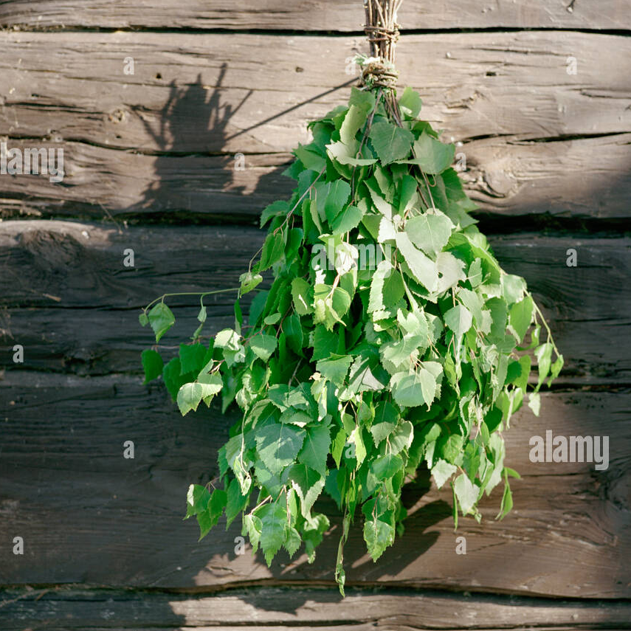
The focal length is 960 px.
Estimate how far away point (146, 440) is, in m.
1.02
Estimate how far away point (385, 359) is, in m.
0.80
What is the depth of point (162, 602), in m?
1.02
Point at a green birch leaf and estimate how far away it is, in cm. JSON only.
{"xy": [271, 527], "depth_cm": 81.2}
